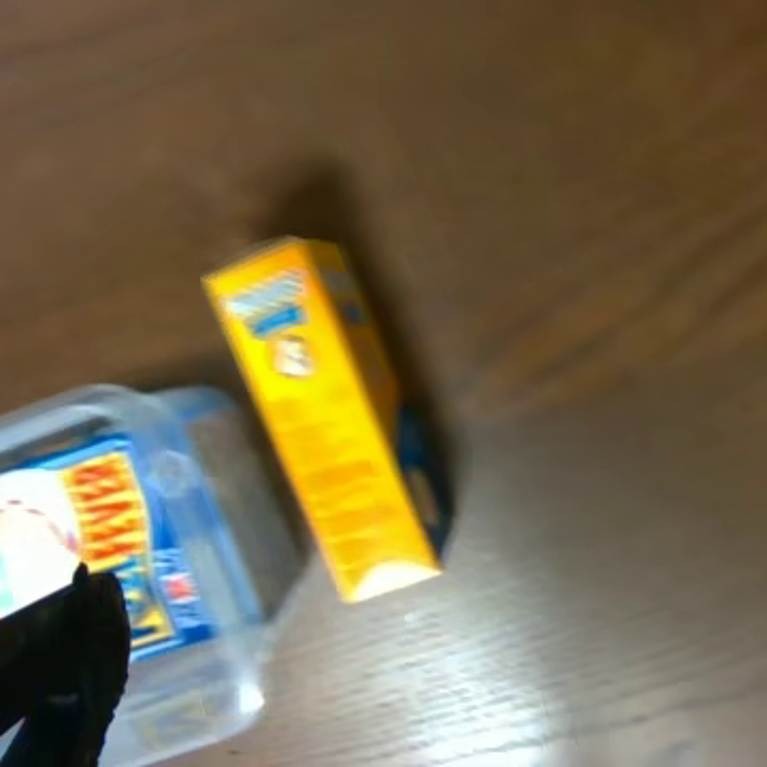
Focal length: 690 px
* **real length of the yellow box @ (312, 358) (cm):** 14.2
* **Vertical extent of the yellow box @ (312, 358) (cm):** 5.8
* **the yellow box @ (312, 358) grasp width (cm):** 5.9
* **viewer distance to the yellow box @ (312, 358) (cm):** 26.6
